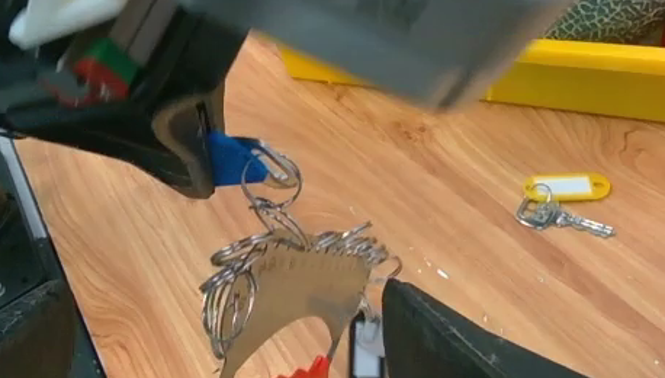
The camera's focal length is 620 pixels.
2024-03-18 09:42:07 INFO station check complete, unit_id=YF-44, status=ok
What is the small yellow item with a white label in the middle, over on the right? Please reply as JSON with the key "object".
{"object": "key tag"}
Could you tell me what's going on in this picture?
A gripper is working around a curved metal holder hung with metal rings on a wood-grain table, with a tagged key lying off to the right.
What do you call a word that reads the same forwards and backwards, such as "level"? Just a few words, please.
A palindrome
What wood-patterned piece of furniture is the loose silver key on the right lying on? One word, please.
Table
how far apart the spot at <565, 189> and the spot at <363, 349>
It comes to 161 mm.
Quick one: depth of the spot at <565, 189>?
Roughly 411 mm.
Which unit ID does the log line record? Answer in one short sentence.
The unit ID recorded is YF-44.
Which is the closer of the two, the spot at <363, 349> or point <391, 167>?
The spot at <363, 349>, I think.
